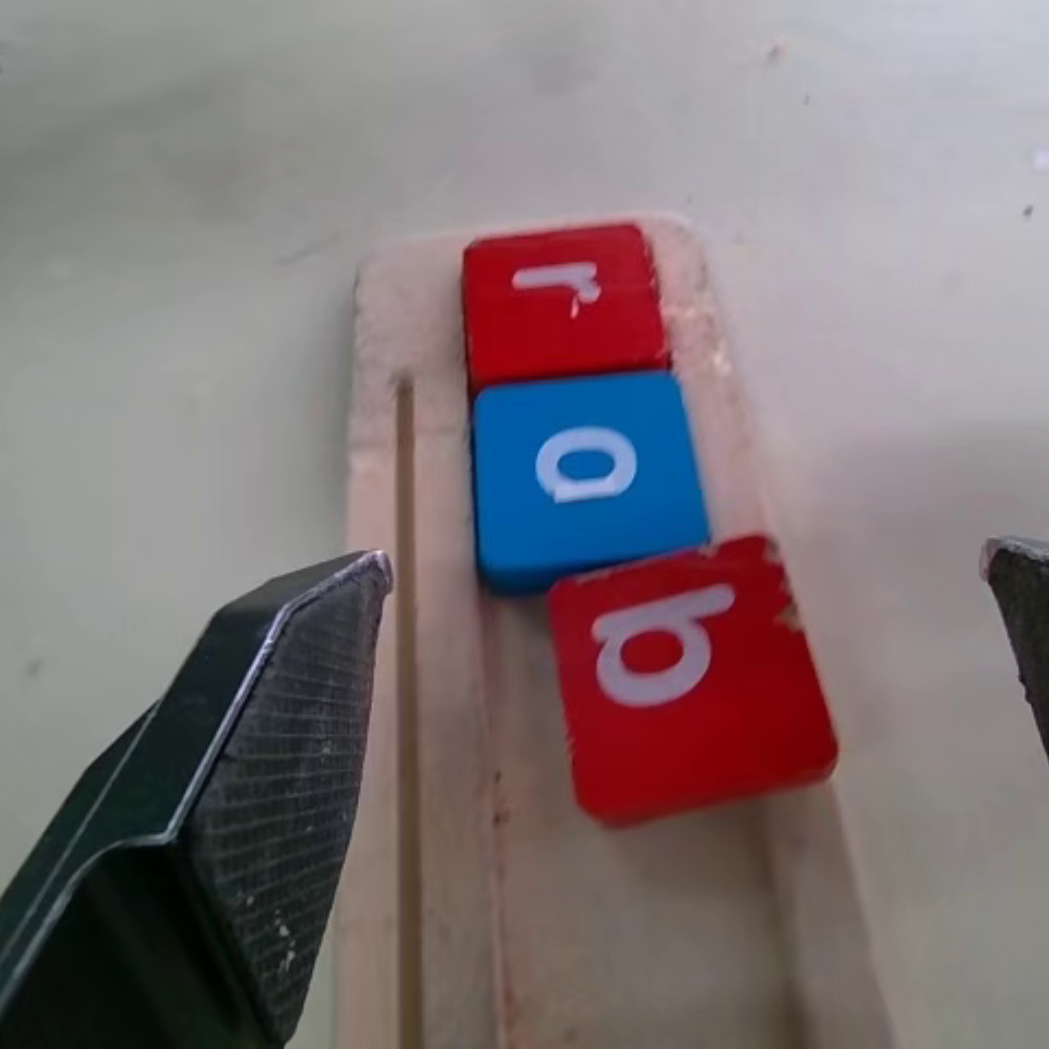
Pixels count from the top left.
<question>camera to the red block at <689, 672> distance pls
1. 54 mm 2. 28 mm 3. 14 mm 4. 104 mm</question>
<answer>4.</answer>
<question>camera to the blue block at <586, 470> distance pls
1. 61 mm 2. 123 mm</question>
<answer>2.</answer>
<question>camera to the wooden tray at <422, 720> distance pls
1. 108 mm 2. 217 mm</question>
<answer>1.</answer>
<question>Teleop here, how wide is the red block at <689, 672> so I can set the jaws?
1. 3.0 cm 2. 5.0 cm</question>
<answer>1.</answer>
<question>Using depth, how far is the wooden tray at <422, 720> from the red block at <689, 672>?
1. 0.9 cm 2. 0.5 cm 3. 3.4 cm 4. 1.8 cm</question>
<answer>3.</answer>
